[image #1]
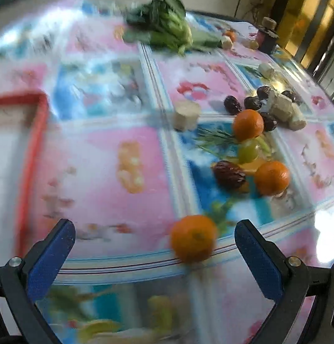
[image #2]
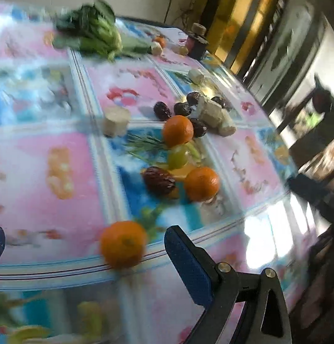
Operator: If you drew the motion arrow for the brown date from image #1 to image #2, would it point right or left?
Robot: left
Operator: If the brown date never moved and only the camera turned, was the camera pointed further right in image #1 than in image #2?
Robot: no
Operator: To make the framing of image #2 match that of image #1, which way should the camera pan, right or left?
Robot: left
